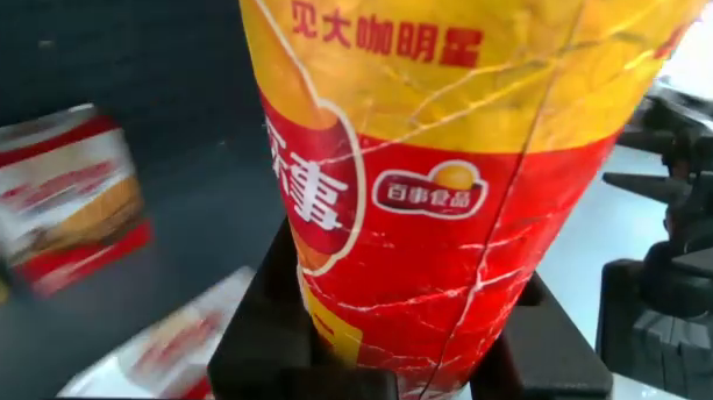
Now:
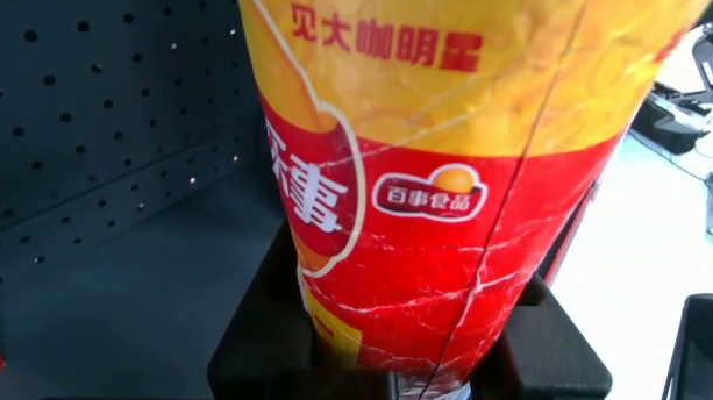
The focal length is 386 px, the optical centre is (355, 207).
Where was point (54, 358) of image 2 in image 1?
[168, 243]
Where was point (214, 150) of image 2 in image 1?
[257, 134]
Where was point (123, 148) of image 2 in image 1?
[206, 126]
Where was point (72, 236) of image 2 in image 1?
[174, 181]
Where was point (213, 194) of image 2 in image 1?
[256, 165]
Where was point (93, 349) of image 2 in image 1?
[189, 240]
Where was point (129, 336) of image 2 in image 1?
[209, 235]
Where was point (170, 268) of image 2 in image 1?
[231, 203]
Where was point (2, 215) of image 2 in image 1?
[144, 160]
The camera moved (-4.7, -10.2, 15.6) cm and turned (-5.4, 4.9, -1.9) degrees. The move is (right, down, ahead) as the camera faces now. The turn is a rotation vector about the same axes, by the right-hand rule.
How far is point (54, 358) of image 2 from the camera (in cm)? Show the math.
In image 1: (168, 243)
Lens distortion: small
Corrected for the turn = (168, 243) rotated by (5.4, -4.9, 1.9) degrees = (126, 200)
Shift in y = 200 - 358 = -158 px
Pixels from centre = 200 - 207 = -7 px
Depth = (focal length * move down - pixels from centre * move ahead) / shift = (386 * (-10.2) - (-7) * 15.6) / (-158) = (-3937.2 - (-109.2)) / (-158) = -3828 / (-158) = 24.2 cm
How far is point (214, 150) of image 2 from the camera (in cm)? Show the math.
In image 1: (257, 134)
Lens distortion: small
Corrected for the turn = (257, 134) rotated by (5.4, -4.9, 1.9) degrees = (221, 89)
Shift in y = 89 - 150 = -61 px
Pixels from centre = 89 - 207 = -118 px
Depth = (focal length * move down - pixels from centre * move ahead) / shift = (386 * (-10.2) - (-118) * 15.6) / (-61) = (-3937.2 - (-1840.8)) / (-61) = -2096.4 / (-61) = 34.4 cm
